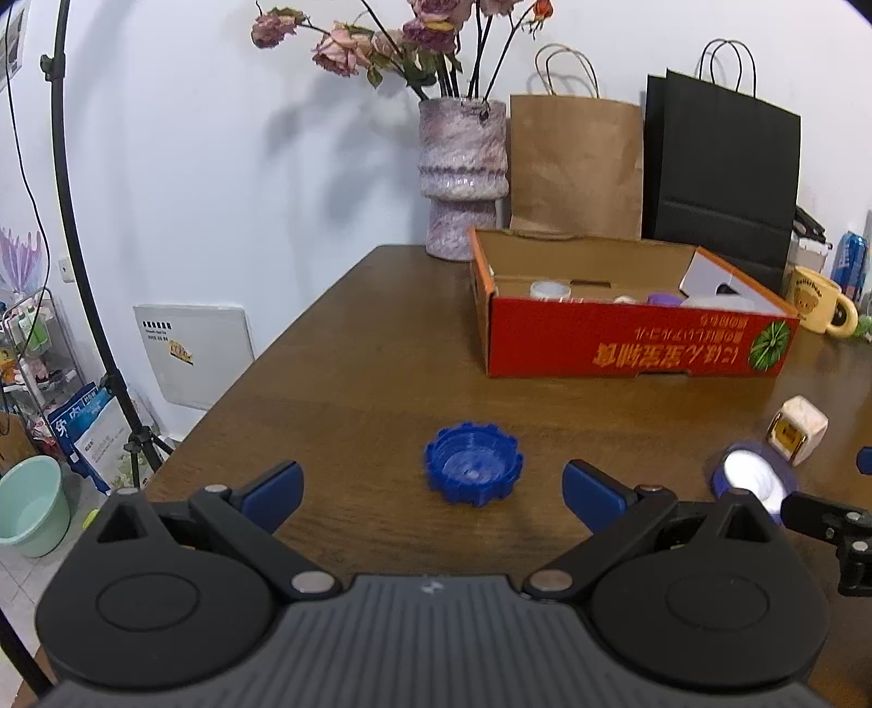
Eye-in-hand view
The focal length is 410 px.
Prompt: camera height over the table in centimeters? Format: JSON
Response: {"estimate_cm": 17.9}

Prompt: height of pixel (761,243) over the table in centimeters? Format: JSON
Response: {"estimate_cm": 9.5}

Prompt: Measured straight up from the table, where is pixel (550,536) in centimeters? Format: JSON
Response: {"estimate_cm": 0.0}

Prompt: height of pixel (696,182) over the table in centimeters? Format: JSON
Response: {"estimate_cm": 16.2}

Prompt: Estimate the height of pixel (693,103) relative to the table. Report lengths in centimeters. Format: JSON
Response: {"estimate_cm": 27.9}

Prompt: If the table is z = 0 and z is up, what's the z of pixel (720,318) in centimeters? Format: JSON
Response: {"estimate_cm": 6.2}

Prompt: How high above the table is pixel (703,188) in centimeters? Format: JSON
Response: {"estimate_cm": 15.4}

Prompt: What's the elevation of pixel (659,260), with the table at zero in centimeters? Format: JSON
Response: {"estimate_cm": 4.4}

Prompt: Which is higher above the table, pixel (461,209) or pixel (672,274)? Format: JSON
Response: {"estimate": "pixel (461,209)"}

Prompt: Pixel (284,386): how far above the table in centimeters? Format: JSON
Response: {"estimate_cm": 0.0}

